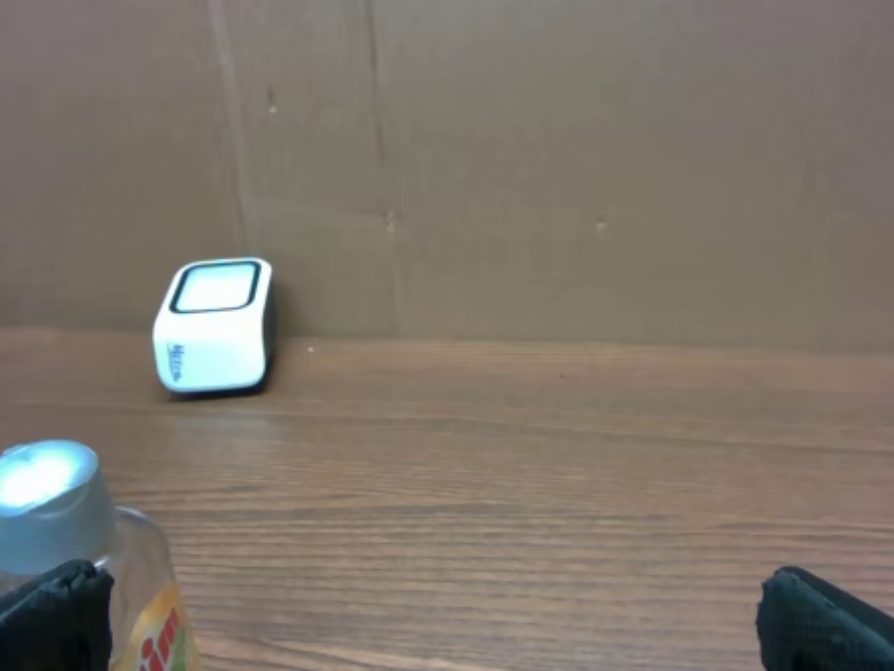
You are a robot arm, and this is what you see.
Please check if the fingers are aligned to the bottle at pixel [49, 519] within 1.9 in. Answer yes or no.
no
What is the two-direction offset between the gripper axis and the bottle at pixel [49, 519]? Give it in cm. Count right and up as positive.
-10.4, -3.7
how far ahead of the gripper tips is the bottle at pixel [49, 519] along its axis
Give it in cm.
6.3
